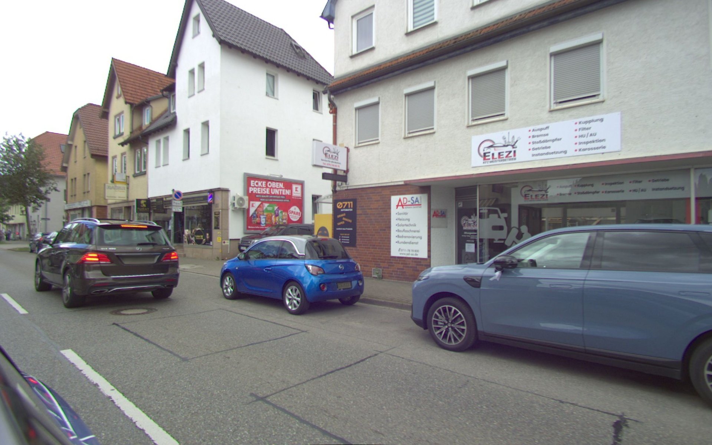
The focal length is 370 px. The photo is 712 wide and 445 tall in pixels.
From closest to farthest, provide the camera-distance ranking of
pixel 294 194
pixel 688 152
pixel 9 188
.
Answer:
pixel 688 152 < pixel 294 194 < pixel 9 188

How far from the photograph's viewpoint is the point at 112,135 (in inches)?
1085

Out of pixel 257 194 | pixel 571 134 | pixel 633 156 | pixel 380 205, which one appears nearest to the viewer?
pixel 633 156

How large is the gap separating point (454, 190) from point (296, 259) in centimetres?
539

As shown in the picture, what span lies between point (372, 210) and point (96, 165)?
94.5 feet

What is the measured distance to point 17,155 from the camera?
29038 millimetres

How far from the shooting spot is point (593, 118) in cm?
744

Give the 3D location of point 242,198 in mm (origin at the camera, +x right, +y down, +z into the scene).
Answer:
(-5005, -1006, 17128)

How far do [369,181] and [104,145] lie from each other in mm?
29359

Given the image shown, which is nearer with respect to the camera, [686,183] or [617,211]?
[686,183]

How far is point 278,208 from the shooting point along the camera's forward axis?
19.2 m

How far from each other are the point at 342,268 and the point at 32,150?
111 feet

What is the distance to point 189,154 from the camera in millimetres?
18955

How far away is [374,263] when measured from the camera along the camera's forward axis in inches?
437

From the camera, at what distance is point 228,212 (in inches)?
679

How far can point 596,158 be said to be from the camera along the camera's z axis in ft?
24.3

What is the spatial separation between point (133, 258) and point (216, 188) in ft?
36.4

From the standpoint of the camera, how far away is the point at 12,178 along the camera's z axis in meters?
29.9

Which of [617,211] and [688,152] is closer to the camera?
[688,152]

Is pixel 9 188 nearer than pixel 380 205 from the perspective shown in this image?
No

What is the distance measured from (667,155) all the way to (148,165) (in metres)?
24.4

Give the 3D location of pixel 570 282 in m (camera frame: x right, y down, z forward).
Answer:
(2.32, 0.62, 3.90)

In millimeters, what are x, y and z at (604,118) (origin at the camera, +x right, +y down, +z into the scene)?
(5087, -2009, 7408)
